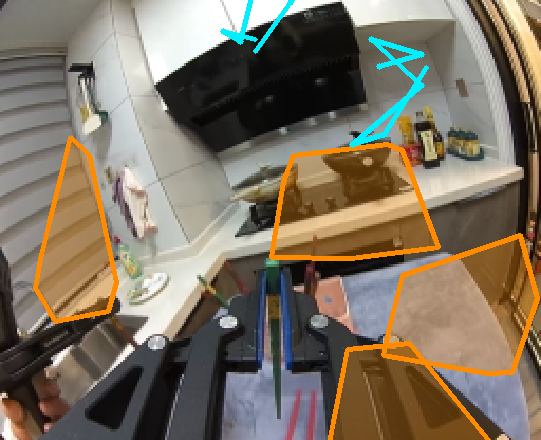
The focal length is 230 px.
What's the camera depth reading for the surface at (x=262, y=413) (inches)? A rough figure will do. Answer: 12
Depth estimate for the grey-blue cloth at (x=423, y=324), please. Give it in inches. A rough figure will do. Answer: 13
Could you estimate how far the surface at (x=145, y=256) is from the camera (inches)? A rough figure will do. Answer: 41
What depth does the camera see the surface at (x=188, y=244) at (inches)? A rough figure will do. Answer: 37
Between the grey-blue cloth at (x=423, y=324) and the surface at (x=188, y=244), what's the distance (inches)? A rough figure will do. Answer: 35
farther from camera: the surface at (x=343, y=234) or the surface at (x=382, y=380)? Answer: surface at (x=343, y=234)
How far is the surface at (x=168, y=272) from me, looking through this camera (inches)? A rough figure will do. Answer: 35
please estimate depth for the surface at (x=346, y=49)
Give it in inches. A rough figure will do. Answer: 28
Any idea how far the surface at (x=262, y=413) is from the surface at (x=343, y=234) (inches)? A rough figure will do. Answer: 24
